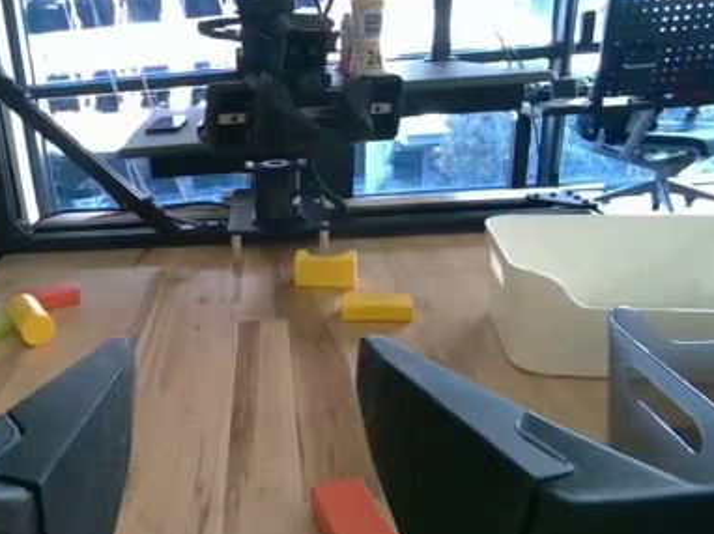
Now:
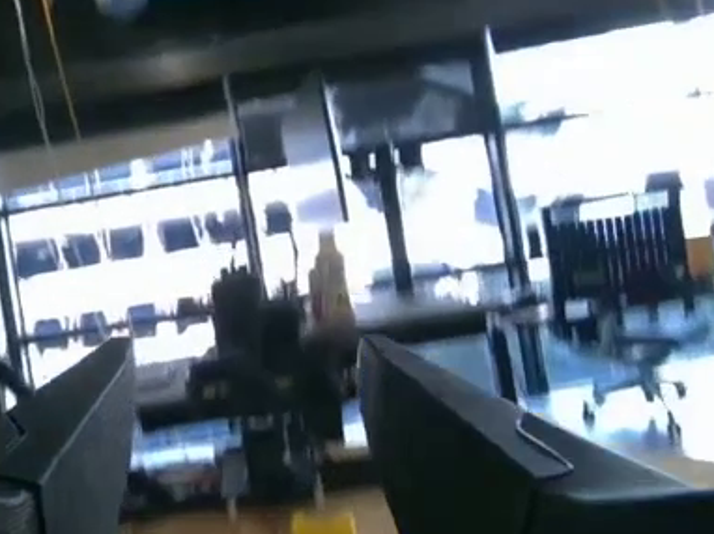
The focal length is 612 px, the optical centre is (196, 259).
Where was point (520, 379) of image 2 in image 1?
[532, 173]
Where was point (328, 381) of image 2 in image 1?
[353, 113]
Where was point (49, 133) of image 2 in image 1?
out of view
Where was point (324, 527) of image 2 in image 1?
[326, 264]
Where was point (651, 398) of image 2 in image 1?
[657, 207]
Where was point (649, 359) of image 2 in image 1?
[670, 162]
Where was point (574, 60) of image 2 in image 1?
out of view
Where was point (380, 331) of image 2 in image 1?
[408, 96]
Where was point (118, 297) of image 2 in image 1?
[132, 58]
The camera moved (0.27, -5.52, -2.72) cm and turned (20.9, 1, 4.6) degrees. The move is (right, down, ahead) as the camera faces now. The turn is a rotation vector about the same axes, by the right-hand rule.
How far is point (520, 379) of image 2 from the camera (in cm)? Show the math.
In image 1: (532, 173)
Lens distortion: small
Corrected for the turn = (532, 173) rotated by (-20.9, -1, -4.6) degrees = (522, 372)
Disparity in y = 372 - 379 = -7 px, too small to triangulate
Estimated depth ≈ 351.7 cm
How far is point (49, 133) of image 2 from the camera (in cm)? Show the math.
In image 1: out of view, so can't triangulate
Estimated depth ≈ 371.7 cm
